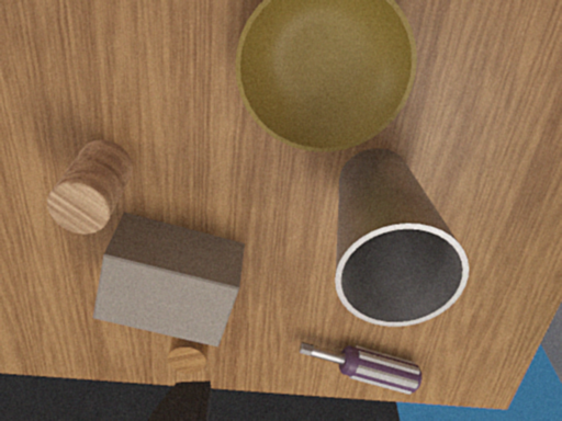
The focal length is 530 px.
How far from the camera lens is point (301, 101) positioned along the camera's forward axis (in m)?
0.36

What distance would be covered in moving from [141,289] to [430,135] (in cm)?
23.1

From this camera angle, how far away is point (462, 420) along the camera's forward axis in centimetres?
191.4

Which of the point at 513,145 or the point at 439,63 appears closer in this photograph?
the point at 439,63

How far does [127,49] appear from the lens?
34.4cm

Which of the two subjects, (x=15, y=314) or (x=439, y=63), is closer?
(x=439, y=63)

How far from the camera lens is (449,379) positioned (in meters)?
0.51

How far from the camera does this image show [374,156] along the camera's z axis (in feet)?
1.20

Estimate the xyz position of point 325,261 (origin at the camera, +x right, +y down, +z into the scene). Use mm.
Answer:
(36, 41, 434)

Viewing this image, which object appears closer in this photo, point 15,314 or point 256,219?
point 256,219

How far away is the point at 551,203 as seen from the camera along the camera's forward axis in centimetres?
40.1

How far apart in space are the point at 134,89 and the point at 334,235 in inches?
7.20

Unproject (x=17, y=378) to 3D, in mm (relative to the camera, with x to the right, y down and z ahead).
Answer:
(-456, 291, 924)

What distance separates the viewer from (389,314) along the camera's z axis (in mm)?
320

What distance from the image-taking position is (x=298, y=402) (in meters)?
0.94

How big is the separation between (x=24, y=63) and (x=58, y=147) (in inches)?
2.42

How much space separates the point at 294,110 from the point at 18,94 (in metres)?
0.19
